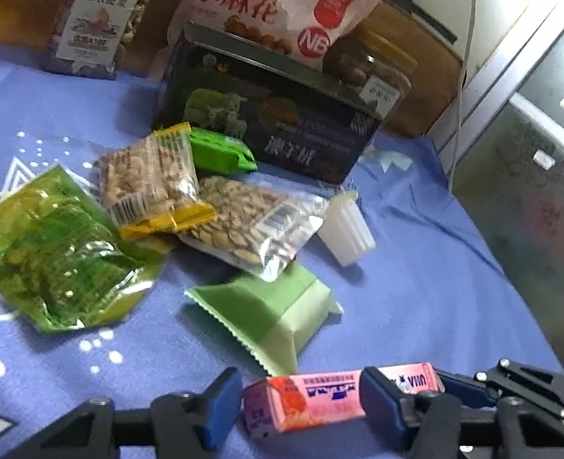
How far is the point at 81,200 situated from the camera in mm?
179

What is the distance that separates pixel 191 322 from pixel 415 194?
0.408 metres

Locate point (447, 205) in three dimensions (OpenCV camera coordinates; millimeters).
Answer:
(254, -43, 549)

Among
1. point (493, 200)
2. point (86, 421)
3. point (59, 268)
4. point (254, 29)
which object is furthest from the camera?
point (493, 200)

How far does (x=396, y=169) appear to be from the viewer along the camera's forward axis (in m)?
0.540

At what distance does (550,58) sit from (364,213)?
1.821 feet

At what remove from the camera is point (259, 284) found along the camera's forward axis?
18.6cm

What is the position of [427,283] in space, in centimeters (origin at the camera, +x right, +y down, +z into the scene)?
(13.4, 4.8, 33.0)

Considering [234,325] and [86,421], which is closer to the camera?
[86,421]

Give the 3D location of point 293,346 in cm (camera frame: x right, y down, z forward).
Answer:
(0.5, 5.6, 17.8)

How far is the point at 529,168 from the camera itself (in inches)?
22.39

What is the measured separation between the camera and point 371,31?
1.554 ft

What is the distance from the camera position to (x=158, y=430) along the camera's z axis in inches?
2.92

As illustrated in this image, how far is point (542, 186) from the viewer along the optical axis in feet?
1.787

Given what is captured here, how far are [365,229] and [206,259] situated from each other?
12.7 cm

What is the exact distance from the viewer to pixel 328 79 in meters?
0.416

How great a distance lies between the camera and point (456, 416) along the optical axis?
0.262ft

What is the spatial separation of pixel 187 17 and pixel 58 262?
0.359 meters

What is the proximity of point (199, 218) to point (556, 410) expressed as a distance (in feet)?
0.782

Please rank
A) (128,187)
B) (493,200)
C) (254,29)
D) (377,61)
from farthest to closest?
(493,200) > (377,61) > (254,29) > (128,187)

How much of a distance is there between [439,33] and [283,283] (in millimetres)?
599

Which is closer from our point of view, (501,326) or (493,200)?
(501,326)

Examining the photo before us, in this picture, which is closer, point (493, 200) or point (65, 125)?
point (65, 125)
